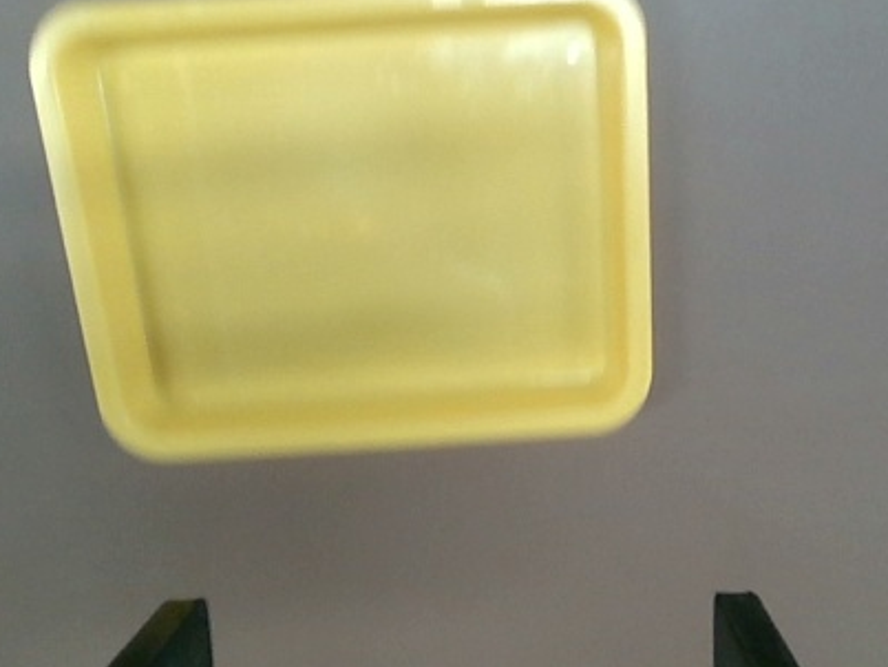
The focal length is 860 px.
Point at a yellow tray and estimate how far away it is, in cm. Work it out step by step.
Position in the image: (350, 206)
Opposite edges: (61, 234), (648, 199)
Span in pixels = sqrt((648 - 61)^2 + (234 - 199)^2) = 588 px
Actual span ≈ 33.3 cm
Depth = focal length * actual span / span in pixels = 860 * 33.3 / 588 = 48.7 cm
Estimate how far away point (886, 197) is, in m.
0.515
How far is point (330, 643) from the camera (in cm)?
59.3
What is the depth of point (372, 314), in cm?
53.0
